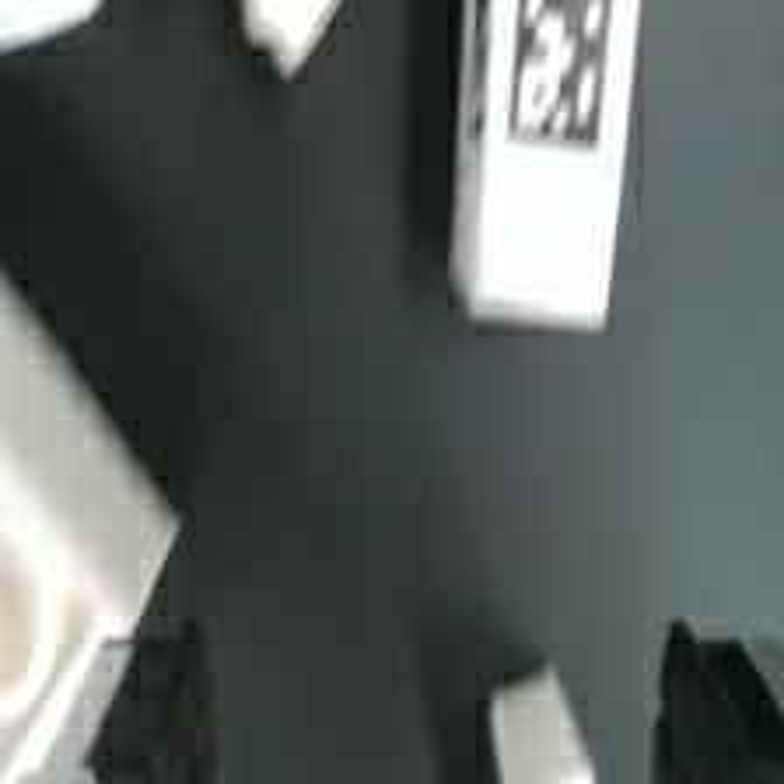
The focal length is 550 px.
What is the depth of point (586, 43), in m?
0.112
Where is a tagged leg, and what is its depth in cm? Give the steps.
Location: (551, 159)
Edges: (457, 155), (621, 167)
Size in pixels = sqrt((621 - 457)^2 + (167 - 155)^2) = 164 px
Physical size: about 3.6 cm
Distance from the camera = focal length * physical size / size in pixels = 550 * 3.6 / 164 = 12.1 cm
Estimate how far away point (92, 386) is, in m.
0.141
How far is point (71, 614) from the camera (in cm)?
12.9
